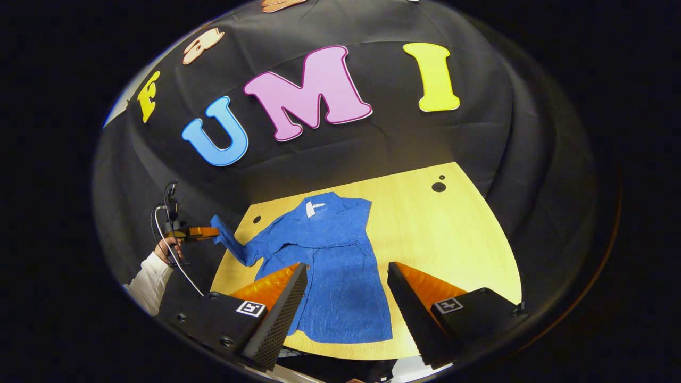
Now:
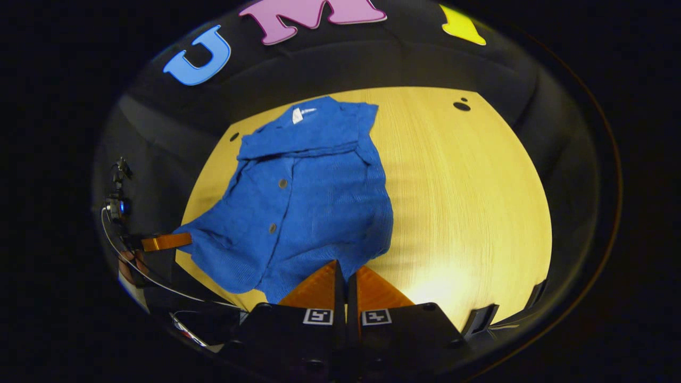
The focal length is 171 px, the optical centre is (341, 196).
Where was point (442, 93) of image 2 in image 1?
[423, 175]
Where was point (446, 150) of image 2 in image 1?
[420, 236]
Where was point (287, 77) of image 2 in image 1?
[298, 174]
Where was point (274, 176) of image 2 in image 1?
[299, 260]
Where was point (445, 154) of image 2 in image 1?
[419, 239]
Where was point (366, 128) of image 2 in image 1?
[363, 224]
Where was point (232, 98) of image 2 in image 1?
[253, 184]
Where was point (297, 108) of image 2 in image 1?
[309, 201]
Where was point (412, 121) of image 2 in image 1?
[396, 213]
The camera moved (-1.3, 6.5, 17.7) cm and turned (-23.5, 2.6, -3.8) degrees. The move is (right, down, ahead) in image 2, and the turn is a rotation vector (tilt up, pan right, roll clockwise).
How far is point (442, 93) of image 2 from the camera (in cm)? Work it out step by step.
In image 1: (423, 175)
Lens distortion: too large to triangulate
Estimated depth ≈ 40.2 cm
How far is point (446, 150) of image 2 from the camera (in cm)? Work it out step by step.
In image 1: (420, 236)
Lens distortion: too large to triangulate
Estimated depth ≈ 30.0 cm
